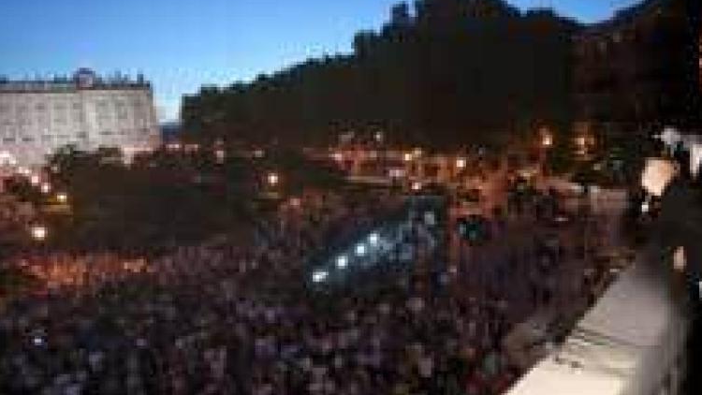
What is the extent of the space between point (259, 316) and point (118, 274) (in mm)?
14529

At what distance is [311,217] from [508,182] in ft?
37.4

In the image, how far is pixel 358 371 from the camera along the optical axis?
14358mm

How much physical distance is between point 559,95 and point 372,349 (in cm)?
5200

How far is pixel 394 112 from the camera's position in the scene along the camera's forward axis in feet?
232

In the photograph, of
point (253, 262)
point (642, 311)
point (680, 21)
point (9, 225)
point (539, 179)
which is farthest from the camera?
point (9, 225)

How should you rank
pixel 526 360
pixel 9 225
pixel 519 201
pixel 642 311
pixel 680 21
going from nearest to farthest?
pixel 642 311 < pixel 526 360 < pixel 680 21 < pixel 519 201 < pixel 9 225

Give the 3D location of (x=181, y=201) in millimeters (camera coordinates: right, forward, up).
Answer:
(-8865, 46279, -225)

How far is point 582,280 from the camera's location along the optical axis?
1937cm

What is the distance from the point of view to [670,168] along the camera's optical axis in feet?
9.36

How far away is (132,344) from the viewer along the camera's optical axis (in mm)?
18687

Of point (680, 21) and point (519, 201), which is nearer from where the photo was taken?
point (680, 21)

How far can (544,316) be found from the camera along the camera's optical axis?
17082mm

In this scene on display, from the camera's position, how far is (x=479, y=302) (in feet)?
62.1

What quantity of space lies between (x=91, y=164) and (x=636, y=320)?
58834mm

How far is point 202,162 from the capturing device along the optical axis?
57136 mm

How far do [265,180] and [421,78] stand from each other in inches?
740

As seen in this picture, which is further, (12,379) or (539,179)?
(539,179)

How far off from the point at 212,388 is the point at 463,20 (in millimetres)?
60261

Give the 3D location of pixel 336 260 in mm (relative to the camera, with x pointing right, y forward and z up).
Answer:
(-457, 27875, -2000)

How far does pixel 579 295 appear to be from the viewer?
18.0 metres

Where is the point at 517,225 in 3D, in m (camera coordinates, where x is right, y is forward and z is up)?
(5.84, 30.85, -0.97)

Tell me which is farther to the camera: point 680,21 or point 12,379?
point 680,21
